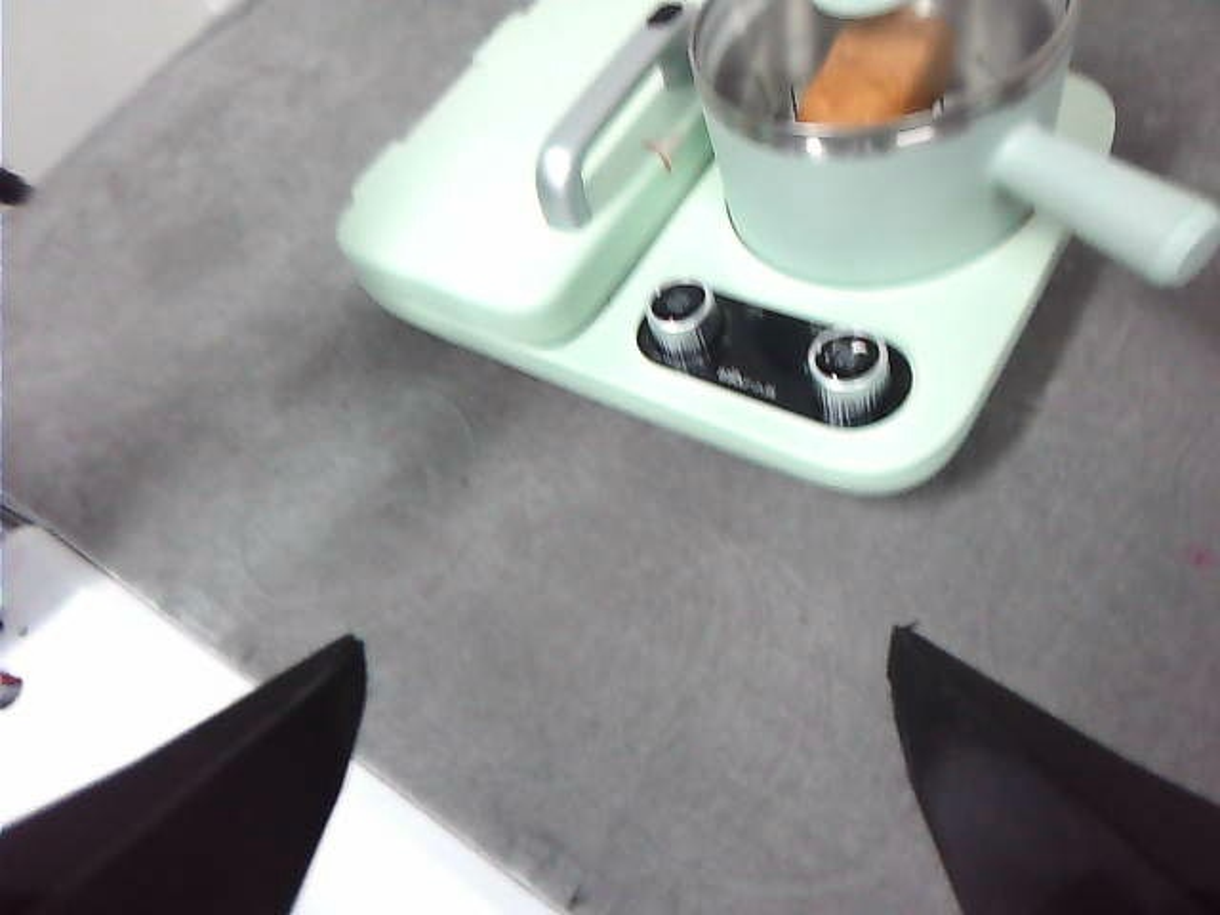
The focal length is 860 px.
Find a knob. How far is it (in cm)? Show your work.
Pixel: (849, 361)
Edges: (849, 330), (849, 426)
Size in the image = 426 − 330 = 96 px
Actual size ≈ 4.1 cm
Depth = focal length × actual size / size in the image = 860 × 4.1 / 96 = 36.7 cm
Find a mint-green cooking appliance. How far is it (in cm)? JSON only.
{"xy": [544, 223], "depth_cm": 43.6}
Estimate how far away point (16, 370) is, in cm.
64.1
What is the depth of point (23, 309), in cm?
68.0
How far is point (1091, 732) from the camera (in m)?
0.333
